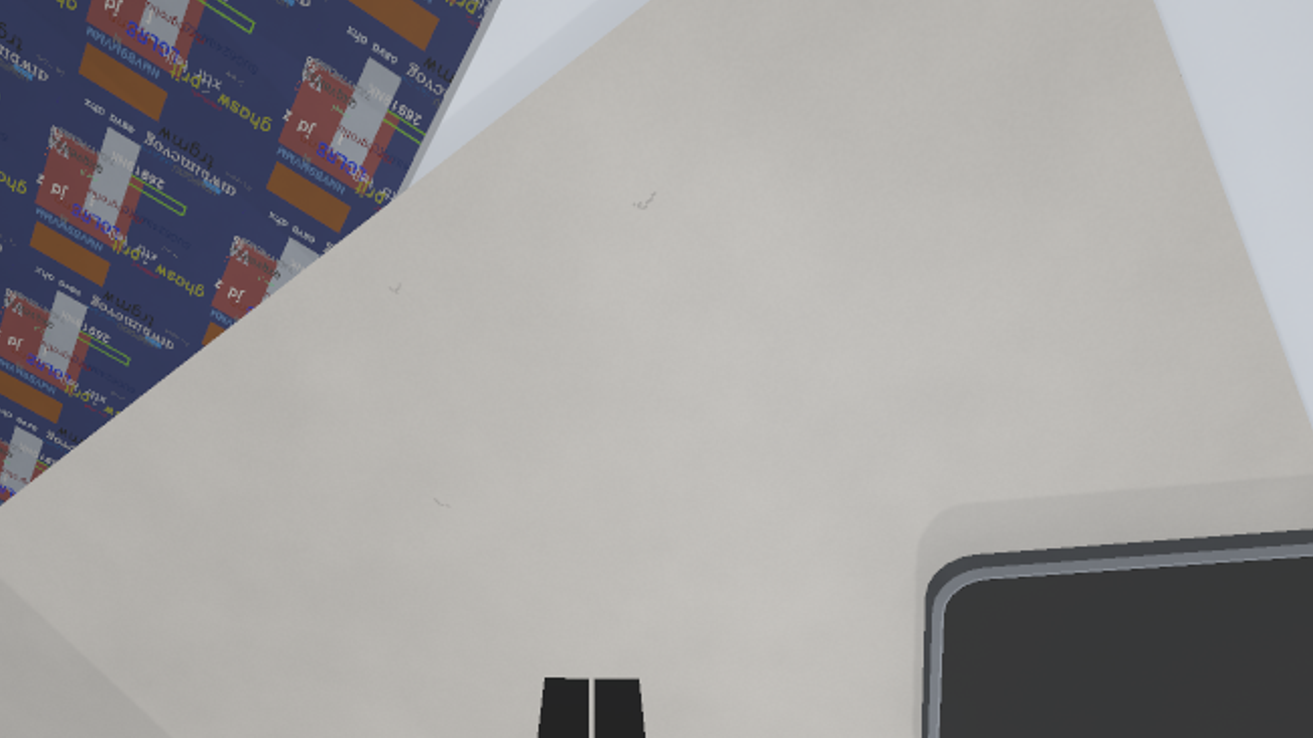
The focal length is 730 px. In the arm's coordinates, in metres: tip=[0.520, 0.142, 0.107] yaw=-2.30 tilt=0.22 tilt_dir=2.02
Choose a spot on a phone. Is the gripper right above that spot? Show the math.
Phone: pixel (1128, 674)
Where the gripper would land: (617, 502)
Gap right in the image ≈ 0.116 m
Gap up in the image ≈ -0.034 m
Image right, in the arm's axes = (cos(yaw), sin(yaw)) = (cos(-2.30), sin(-2.30)) = (-0.666, -0.746)
Image up, in the arm's axes = (-sin(yaw), cos(yaw)) = (0.746, -0.666)
Move = gap right × image right + gap up × image up = 0.116 × (-0.666, -0.746) + (-0.034) × (0.746, -0.666) = (-0.103, -0.064) m
Goal = tip + move = (0.520, 0.142) + (-0.103, -0.064) = (0.417, 0.078) m
Distance to move = √((-0.103)² + (-0.064)²) = 0.121 m
Lined up (within 0.02 m)? 0.121 ≥ 0.02, so no
